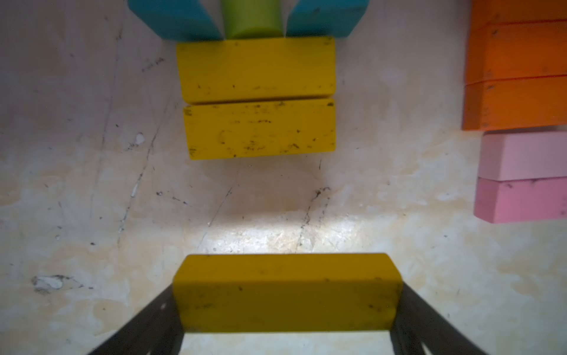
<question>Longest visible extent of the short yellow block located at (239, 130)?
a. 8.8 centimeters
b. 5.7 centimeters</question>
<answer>a</answer>
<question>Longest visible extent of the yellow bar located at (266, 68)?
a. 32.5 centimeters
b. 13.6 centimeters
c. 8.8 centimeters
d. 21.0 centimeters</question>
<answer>c</answer>
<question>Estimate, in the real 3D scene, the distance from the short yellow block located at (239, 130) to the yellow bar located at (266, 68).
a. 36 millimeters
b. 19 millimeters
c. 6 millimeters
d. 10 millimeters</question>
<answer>a</answer>
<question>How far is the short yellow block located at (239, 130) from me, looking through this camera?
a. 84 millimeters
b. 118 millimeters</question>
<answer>b</answer>
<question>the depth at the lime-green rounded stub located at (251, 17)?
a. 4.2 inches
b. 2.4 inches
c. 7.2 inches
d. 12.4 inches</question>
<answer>a</answer>
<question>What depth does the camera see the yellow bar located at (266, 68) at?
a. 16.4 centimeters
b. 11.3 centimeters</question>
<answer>b</answer>
